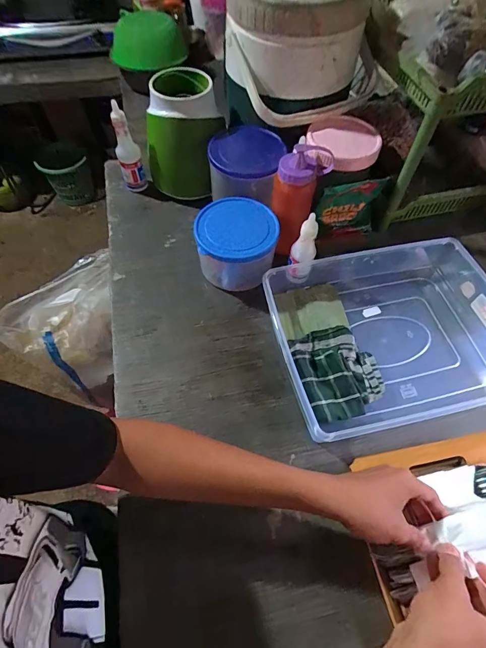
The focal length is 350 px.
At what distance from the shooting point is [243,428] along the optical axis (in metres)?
0.511

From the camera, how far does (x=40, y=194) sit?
193.2 centimetres

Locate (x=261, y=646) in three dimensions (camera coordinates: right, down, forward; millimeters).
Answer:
(20, 357, 388)

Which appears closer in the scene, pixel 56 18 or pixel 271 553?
pixel 271 553

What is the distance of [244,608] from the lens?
16.16 inches

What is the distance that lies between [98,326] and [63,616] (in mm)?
793

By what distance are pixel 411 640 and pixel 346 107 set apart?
74.4 centimetres

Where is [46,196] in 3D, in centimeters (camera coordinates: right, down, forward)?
(-109.2, -70.6, 194.8)

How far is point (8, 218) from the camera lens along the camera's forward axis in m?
1.967

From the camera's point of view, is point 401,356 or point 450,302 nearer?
point 401,356

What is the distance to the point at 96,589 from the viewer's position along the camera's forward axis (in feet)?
1.225

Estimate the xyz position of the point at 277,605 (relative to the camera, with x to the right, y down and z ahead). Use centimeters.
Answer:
(3.9, 32.7, 40.8)

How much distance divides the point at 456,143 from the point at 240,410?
777 millimetres

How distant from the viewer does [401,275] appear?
66.0 cm

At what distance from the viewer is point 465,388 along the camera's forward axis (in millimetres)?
541

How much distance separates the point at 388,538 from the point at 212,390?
293 mm

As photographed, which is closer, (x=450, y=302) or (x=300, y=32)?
(x=300, y=32)

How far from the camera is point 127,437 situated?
35.3cm

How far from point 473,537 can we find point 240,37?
2.488 ft

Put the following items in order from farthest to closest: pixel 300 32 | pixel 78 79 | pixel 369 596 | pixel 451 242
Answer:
1. pixel 78 79
2. pixel 451 242
3. pixel 300 32
4. pixel 369 596

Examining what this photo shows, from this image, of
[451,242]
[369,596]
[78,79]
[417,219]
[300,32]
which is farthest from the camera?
[78,79]

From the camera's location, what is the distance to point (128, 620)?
0.406 metres

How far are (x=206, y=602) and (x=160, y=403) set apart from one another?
0.825ft
